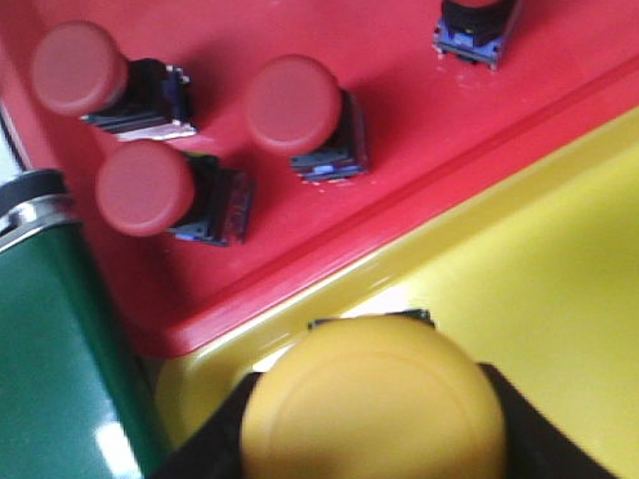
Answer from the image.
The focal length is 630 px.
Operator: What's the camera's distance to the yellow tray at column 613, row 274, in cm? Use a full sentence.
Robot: From the viewpoint of this photo, the yellow tray at column 613, row 274 is 28.2 cm away.
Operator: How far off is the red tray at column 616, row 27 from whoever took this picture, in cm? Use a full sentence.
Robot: In this image, the depth of the red tray at column 616, row 27 is roughly 28.8 cm.
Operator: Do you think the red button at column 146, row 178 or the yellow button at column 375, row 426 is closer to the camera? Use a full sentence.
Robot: Between the yellow button at column 375, row 426 and the red button at column 146, row 178, the nearer to the camera turns out to be the yellow button.
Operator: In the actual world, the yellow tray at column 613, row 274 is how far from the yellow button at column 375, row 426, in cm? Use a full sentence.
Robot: A string stretched from the yellow tray at column 613, row 274 to the yellow button at column 375, row 426 would measure 22.6 cm.
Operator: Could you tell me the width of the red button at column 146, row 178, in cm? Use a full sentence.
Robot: Edge to edge, the red button at column 146, row 178 spans 3.8 cm.
